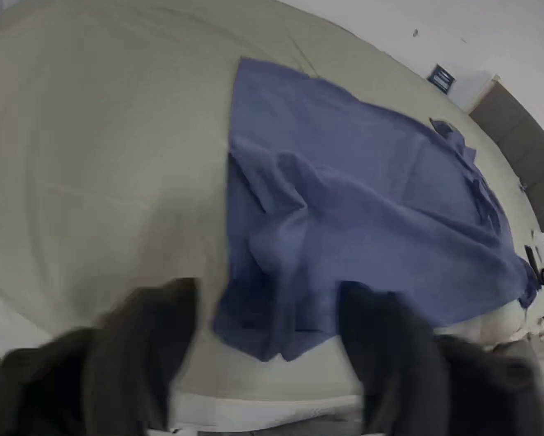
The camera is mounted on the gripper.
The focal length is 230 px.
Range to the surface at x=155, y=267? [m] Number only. 0.131
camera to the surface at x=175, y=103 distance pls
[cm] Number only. 18.8
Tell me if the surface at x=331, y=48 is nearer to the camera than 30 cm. Nope.
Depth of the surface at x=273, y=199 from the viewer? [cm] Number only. 16.9
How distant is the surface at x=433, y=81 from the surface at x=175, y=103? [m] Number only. 1.428
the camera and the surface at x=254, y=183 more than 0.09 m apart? Yep.
